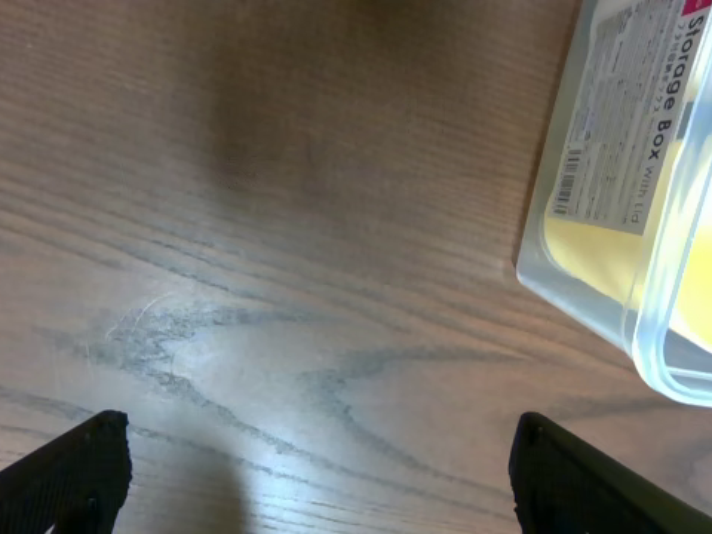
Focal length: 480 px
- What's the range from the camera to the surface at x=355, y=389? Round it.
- I'd estimate 0.24 m.
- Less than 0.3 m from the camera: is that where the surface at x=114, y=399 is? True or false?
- true
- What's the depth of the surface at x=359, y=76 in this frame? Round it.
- I'd say 0.21 m.
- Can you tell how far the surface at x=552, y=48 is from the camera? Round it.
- 0.22 m, roughly.
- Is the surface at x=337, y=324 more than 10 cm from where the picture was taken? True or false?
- true
